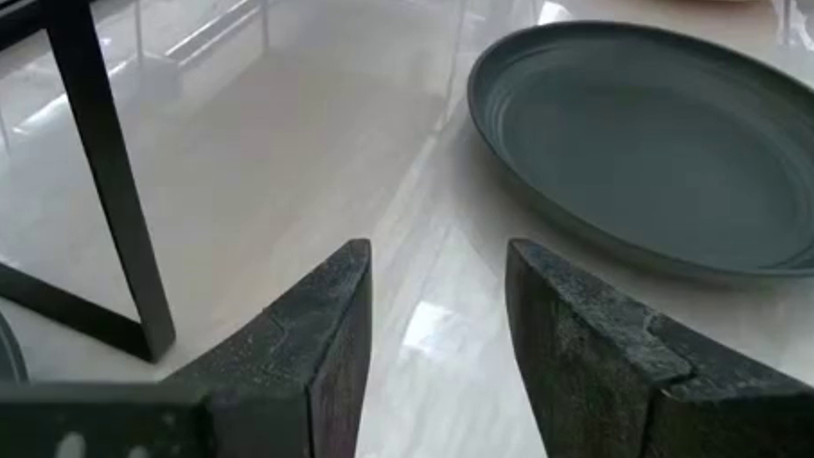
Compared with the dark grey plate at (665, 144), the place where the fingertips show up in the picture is lower.
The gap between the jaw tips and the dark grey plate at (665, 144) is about 25.2 cm.
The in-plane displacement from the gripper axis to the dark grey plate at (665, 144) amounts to 14.0 cm to the right and 3.9 cm down.
